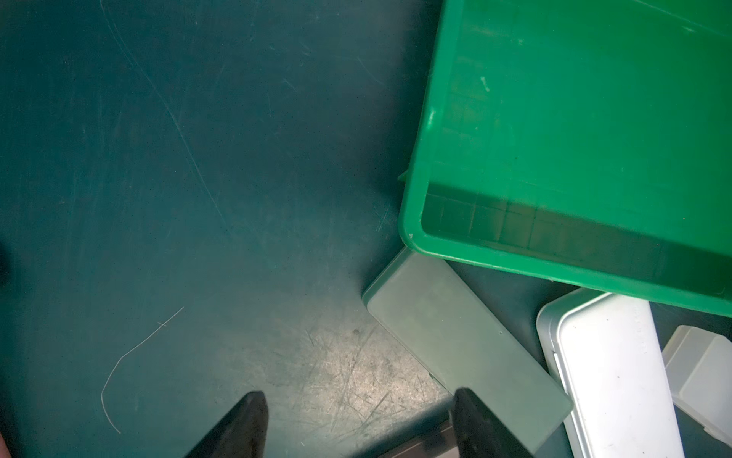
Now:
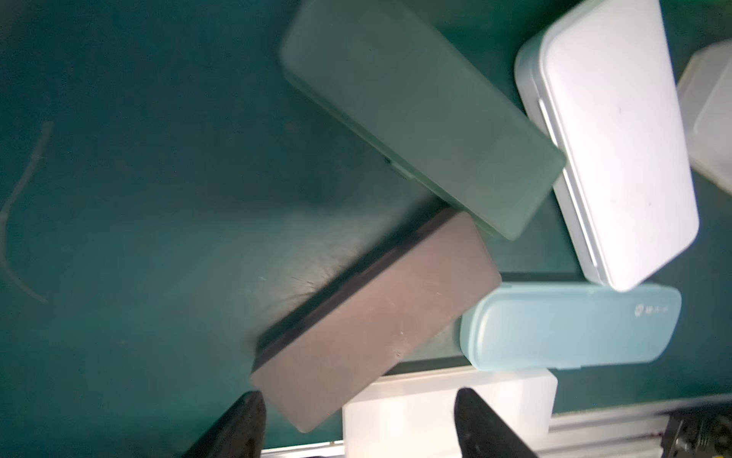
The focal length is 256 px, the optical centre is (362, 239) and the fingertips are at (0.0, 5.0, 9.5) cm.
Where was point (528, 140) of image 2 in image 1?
[542, 384]
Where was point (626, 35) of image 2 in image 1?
[624, 327]
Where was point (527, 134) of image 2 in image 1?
[542, 380]
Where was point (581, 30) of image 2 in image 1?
[590, 320]
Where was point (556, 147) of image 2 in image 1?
[565, 393]
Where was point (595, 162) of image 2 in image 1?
[597, 412]
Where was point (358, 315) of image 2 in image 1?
out of view
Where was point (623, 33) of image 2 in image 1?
[622, 325]
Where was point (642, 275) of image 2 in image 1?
out of view
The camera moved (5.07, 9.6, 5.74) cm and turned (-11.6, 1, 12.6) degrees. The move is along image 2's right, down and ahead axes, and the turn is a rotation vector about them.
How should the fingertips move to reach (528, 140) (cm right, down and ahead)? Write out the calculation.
In image 1: (542, 384)
Lens distortion: small, but non-square pixels can throw off triangulation
Depth ≈ 17.2 cm
Right of the camera ≈ 11.2 cm
Down from the camera ≈ -6.3 cm
Offset = (right, down, depth) - fingertips = (11.2, -6.3, 17.2) - (0.0, 5.0, 9.5) = (11.2, -11.3, 7.7) cm
If I closed now, would that point be between the fingertips? no
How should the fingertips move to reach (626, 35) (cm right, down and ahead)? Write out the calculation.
In image 1: (624, 327)
Lens distortion: small, but non-square pixels can throw off triangulation
Depth ≈ 16.2 cm
Right of the camera ≈ 16.8 cm
Down from the camera ≈ -12.2 cm
Offset = (right, down, depth) - fingertips = (16.8, -12.2, 16.2) - (0.0, 5.0, 9.5) = (16.8, -17.2, 6.7) cm
If I closed now, would that point be between the fingertips? no
